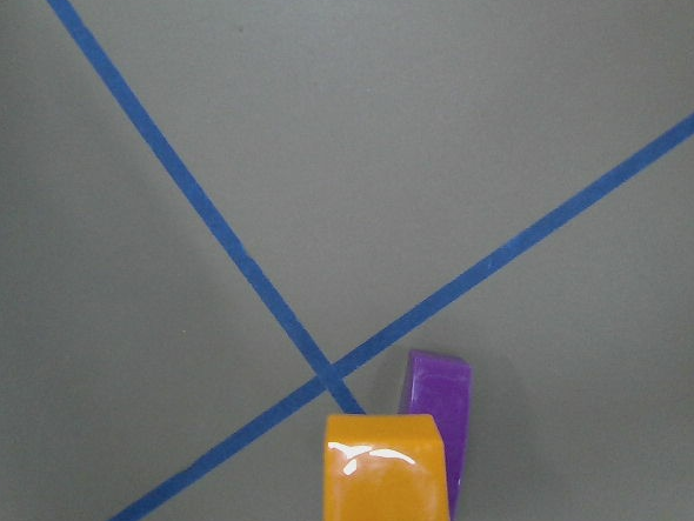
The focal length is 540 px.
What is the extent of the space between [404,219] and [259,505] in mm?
180

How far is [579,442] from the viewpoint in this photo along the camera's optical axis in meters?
0.30

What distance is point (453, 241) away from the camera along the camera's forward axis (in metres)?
0.30

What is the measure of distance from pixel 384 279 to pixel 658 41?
19.8 centimetres

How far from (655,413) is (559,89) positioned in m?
0.19

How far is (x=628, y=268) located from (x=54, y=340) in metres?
0.32

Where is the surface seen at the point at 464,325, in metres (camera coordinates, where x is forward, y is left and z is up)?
(0.302, -0.065, -0.036)

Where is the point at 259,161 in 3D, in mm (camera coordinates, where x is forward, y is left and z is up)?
(302, 49, 55)

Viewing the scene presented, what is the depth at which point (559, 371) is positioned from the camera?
0.30 meters

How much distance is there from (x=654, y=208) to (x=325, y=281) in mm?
185

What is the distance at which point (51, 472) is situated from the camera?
1.006ft

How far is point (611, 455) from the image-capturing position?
30.3 centimetres

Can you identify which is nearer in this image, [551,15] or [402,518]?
[402,518]

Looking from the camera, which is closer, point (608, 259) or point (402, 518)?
point (402, 518)

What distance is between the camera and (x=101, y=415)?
30.6cm

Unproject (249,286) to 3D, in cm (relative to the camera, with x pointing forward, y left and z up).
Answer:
(30.3, 5.4, -1.4)

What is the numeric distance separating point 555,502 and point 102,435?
25.7 centimetres

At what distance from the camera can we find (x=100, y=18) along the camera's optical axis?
301mm

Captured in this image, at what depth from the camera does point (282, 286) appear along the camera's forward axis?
0.994ft

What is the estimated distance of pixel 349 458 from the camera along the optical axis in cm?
14.0
